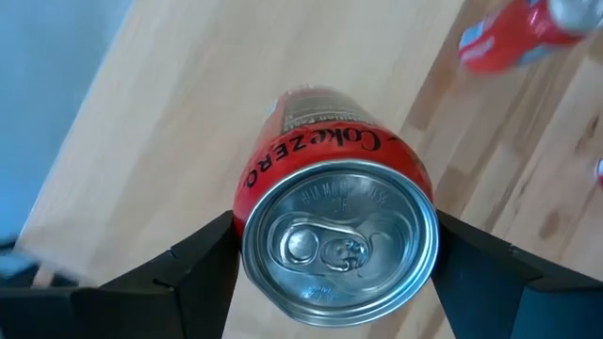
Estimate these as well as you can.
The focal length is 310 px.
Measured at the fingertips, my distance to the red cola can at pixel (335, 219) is 30 mm.
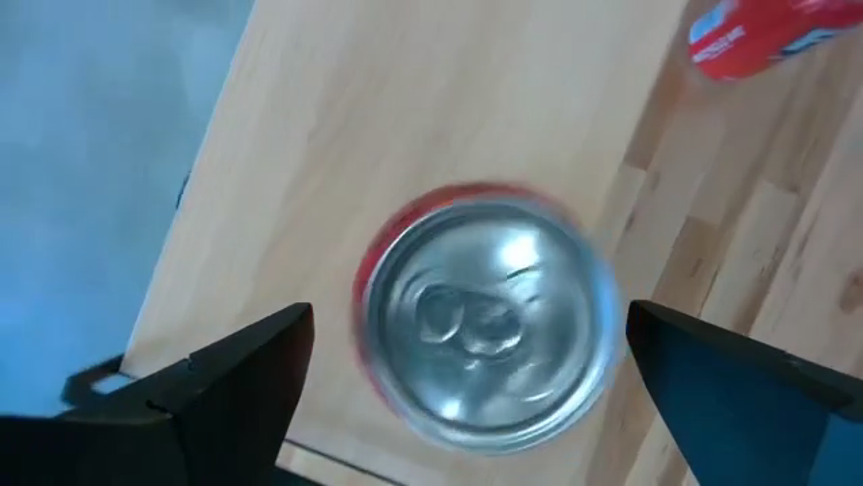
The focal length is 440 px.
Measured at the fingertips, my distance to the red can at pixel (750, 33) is 314 mm.
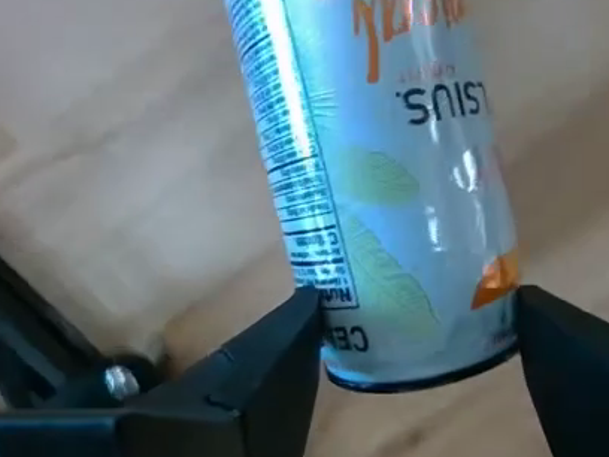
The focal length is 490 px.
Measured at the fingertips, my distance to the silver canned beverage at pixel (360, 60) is 55 mm.
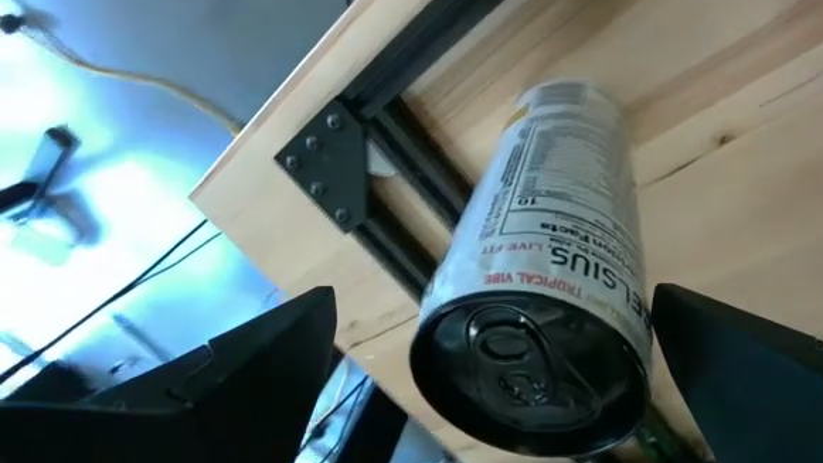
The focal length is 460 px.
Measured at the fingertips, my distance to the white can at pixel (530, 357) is 17 mm.
